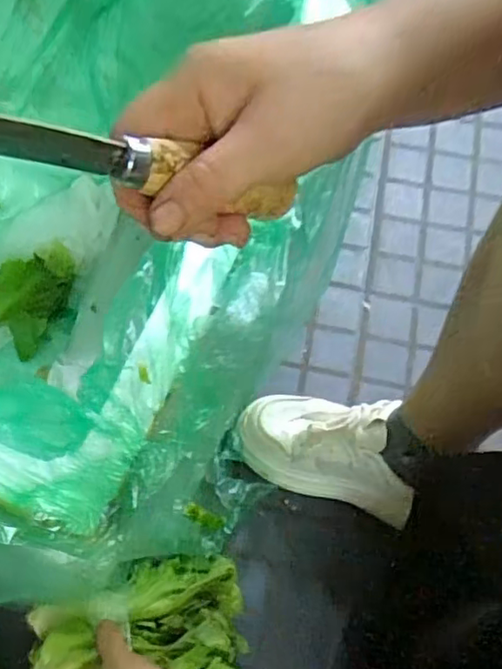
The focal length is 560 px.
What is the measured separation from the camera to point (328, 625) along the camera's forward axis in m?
0.546

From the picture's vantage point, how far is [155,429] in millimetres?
329

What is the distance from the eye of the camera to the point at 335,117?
27.3 centimetres

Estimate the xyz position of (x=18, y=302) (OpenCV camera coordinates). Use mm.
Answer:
(-271, -31, 641)

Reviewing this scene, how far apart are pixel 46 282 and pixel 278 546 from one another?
0.404 metres

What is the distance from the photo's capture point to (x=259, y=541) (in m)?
0.607

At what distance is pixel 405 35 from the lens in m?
0.283

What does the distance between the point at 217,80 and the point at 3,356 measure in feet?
1.500

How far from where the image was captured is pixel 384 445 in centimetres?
56.3

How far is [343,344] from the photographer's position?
76.9 centimetres

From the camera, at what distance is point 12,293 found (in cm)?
64.3

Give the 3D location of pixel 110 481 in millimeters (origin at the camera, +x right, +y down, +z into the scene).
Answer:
(-79, 83, 298)

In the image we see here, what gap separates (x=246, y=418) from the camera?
0.643 metres

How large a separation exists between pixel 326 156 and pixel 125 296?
15.0cm

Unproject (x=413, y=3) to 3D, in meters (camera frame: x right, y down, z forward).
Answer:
(0.054, -0.116, 0.289)
